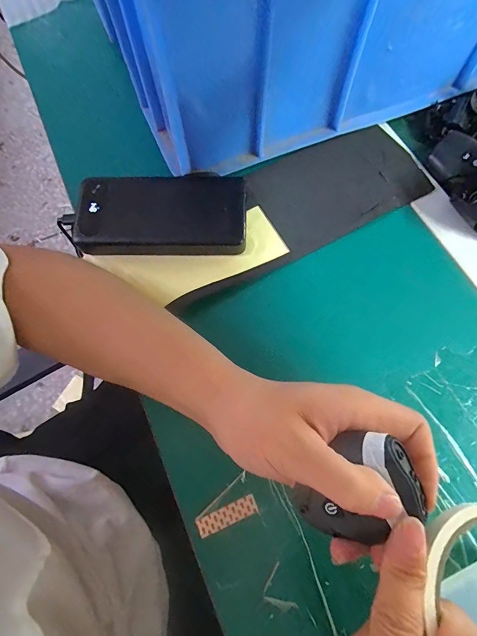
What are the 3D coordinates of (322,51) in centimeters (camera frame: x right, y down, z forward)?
(6.8, -21.7, 27.7)

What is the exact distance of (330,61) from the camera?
28.8 cm

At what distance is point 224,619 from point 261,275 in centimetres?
25.3

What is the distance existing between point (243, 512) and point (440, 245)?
0.286 metres

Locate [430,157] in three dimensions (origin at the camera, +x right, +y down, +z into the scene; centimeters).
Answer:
(19.1, -15.9, 33.8)

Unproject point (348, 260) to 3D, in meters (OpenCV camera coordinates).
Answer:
(0.100, -0.052, 0.308)

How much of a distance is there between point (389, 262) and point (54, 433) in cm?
48.4

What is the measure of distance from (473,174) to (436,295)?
13.8 cm

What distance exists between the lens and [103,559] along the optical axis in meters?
0.356

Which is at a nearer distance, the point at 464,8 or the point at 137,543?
the point at 464,8

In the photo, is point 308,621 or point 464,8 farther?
point 464,8

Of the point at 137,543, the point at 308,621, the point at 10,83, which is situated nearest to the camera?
the point at 308,621

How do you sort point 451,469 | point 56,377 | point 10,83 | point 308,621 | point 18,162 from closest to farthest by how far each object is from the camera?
point 308,621, point 451,469, point 56,377, point 18,162, point 10,83

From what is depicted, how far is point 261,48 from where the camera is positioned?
253 mm

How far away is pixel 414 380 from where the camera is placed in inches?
10.79

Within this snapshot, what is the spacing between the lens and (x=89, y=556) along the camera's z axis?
13.55 inches

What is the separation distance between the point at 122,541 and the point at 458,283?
1.434ft

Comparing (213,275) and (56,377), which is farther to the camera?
(56,377)

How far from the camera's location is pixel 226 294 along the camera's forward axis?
296 millimetres

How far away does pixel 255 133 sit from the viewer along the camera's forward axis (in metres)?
0.319

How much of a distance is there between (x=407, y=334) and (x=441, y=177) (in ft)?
0.569

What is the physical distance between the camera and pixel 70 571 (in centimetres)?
32.5

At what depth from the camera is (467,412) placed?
0.263 m
